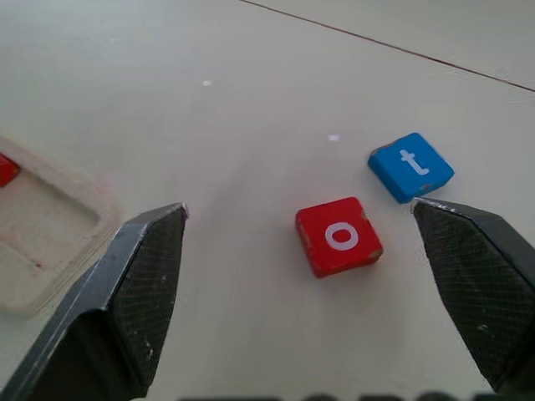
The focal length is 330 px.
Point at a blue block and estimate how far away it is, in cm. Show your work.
Pixel: (407, 164)
Edges: (391, 143), (430, 191)
Size in the image = √((430 − 391)² + (191 − 143)²) = 62 px
Physical size ≈ 3.2 cm
Depth = focal length × physical size ÷ size in the image = 330 × 3.2 ÷ 62 = 17.0 cm
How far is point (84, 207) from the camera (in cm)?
16.8
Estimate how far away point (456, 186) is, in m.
0.164
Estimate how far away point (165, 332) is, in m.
0.078
